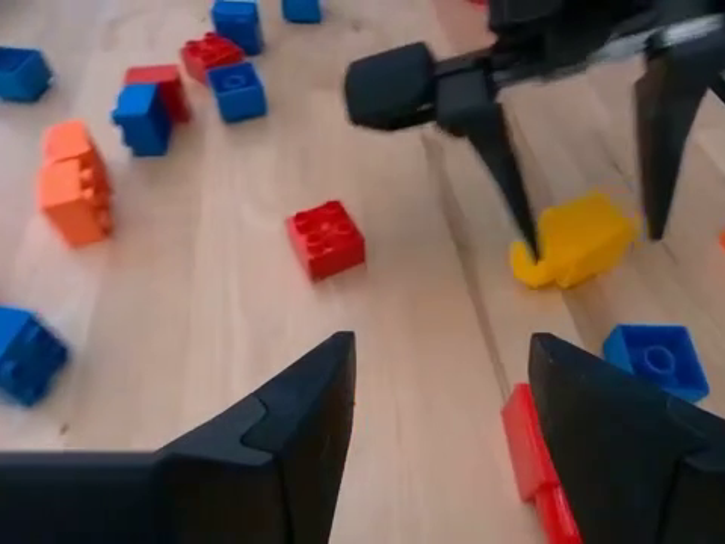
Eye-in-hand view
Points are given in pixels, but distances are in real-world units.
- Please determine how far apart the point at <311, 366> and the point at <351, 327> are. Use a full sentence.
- A string stretched from the point at <311, 366> to the point at <351, 327> would measure 152 mm.
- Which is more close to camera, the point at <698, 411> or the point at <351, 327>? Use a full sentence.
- The point at <698, 411> and the point at <351, 327> differ in depth, and the closer of them is the point at <698, 411>.
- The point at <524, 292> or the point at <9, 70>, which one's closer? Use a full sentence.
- In the depth comparison of the point at <9, 70> and the point at <524, 292>, the closer one is the point at <524, 292>.
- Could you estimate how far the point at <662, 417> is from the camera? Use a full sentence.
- The camera is separated from the point at <662, 417> by 64 mm.
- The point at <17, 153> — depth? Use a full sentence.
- The distance from the camera to the point at <17, 153> is 324 mm.
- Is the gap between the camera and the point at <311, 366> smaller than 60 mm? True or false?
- false
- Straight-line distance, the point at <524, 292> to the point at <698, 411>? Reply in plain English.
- Straight-line distance, the point at <524, 292> to the point at <698, 411>: 187 mm.
